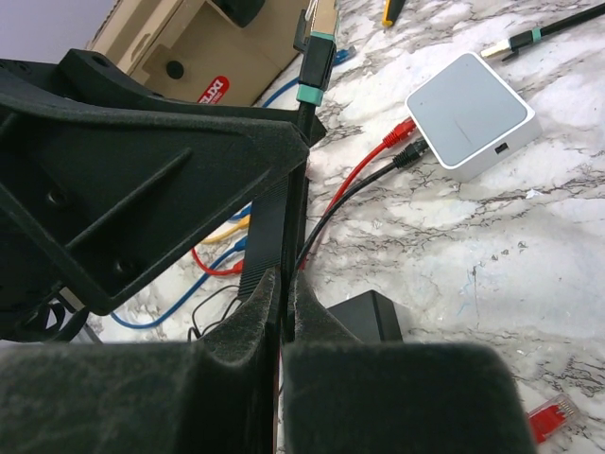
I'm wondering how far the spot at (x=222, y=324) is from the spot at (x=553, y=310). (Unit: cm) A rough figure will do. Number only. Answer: 21
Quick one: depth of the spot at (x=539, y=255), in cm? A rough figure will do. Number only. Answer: 23
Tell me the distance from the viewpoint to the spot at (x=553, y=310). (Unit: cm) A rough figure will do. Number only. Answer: 22
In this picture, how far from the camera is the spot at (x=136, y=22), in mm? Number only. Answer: 469
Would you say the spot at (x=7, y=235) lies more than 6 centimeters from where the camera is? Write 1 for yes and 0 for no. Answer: 1
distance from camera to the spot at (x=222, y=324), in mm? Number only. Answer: 90
